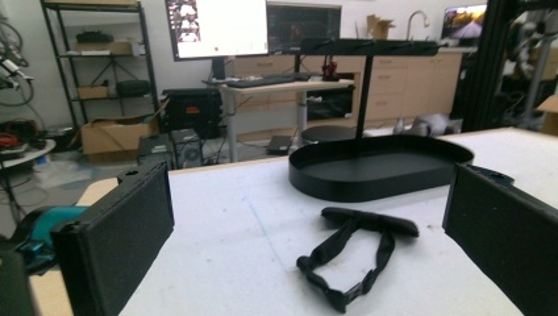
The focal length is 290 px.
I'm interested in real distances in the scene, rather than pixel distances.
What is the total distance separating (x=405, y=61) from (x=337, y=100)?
874 millimetres

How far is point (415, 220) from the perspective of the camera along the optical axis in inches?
12.53

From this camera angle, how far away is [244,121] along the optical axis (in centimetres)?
196.9

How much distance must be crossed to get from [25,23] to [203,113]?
1.619m

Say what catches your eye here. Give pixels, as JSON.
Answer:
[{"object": "bow tie", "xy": [355, 253]}, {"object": "tray", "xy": [367, 181]}]

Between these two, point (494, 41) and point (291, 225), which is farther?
point (494, 41)

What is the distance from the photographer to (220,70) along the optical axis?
180.0cm

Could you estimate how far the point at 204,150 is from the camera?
2525mm

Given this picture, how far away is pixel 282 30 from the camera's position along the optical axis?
1.886 metres

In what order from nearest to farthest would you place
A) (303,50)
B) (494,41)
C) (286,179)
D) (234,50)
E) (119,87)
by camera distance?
(303,50)
(286,179)
(494,41)
(234,50)
(119,87)

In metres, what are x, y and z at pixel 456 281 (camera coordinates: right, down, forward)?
(0.146, 0.102, 0.234)

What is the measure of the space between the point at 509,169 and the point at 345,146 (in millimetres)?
258

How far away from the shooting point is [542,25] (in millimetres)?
2918

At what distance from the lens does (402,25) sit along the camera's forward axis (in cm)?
334.0

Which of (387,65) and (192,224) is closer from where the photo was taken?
(192,224)

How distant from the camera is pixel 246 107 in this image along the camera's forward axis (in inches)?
104.30

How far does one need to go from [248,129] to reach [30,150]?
1685 millimetres

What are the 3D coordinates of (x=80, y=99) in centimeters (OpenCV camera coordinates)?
(-173.3, -51.3, 247.8)
